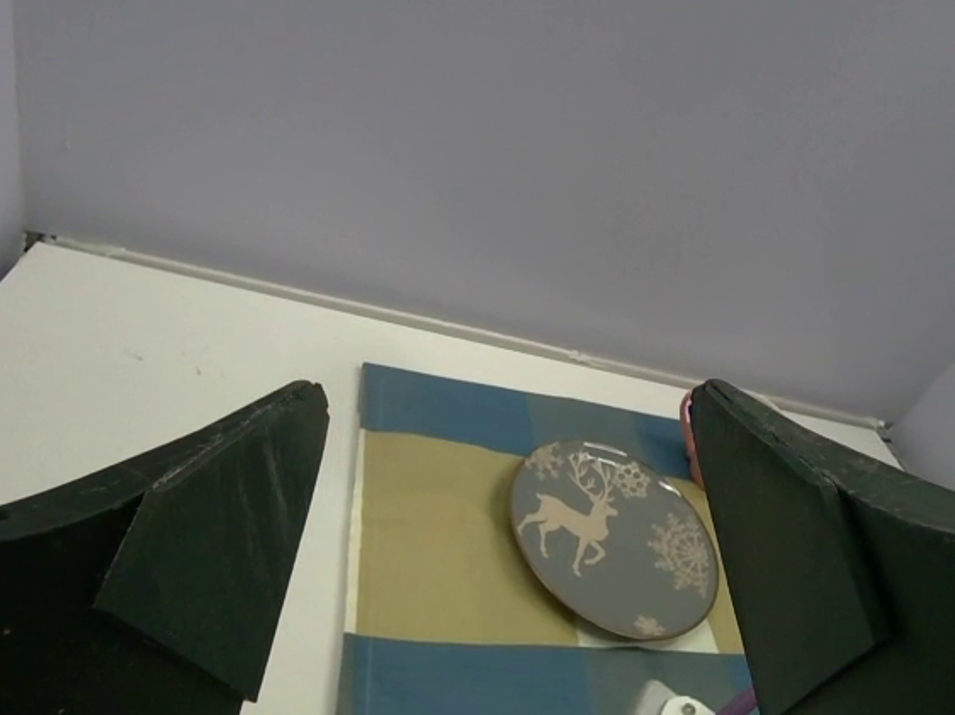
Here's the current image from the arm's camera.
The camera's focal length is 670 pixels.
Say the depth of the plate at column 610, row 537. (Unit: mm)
618 mm
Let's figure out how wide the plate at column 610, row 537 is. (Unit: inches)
8 in
